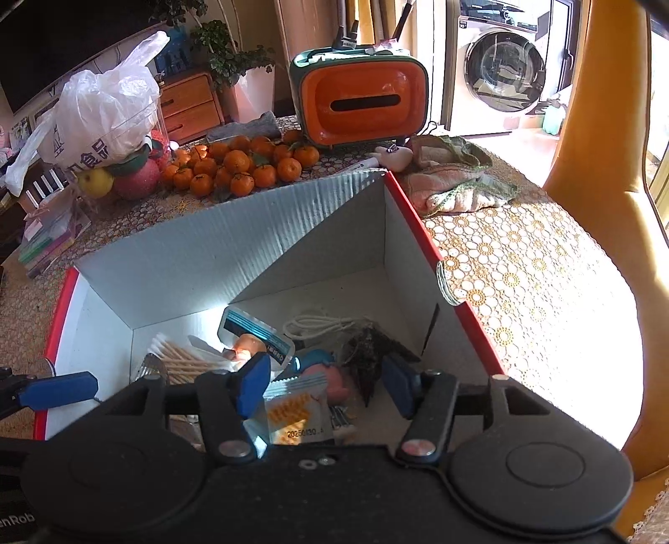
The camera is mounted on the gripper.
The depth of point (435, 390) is 0.084 m.
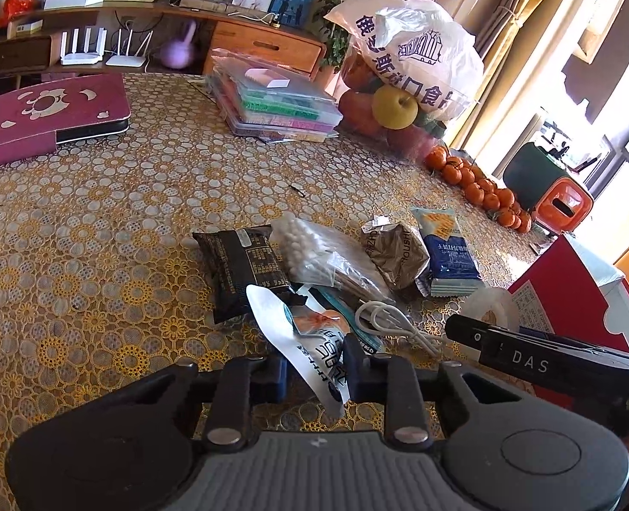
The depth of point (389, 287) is 0.237 m.
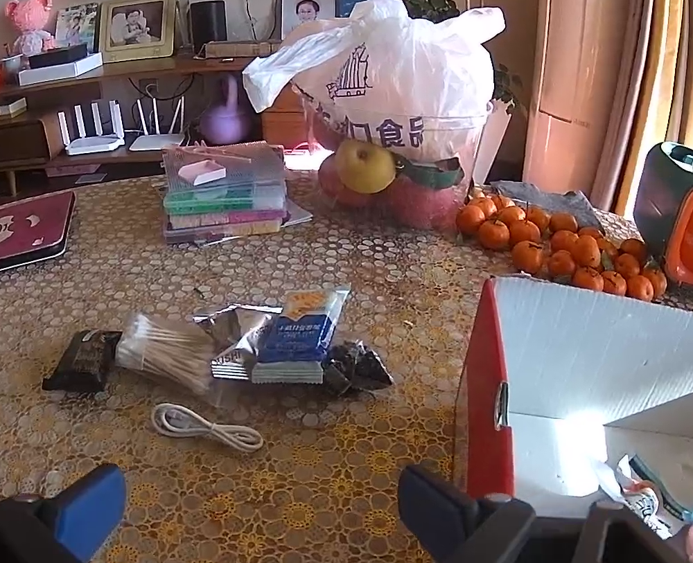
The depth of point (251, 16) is 1.765 m.
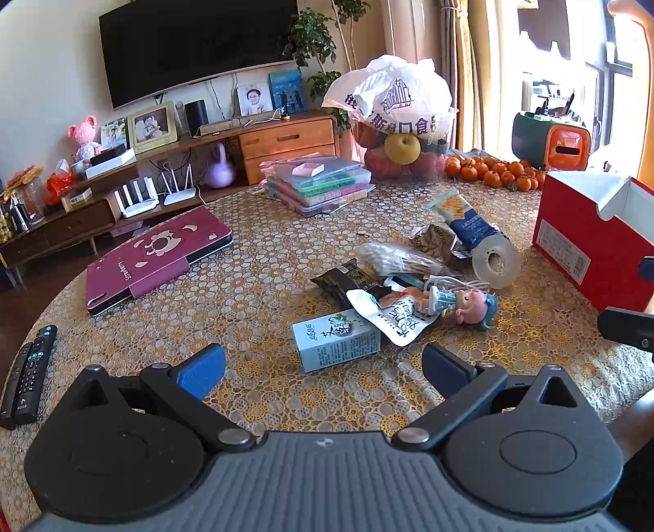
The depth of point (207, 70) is 1.399 m.
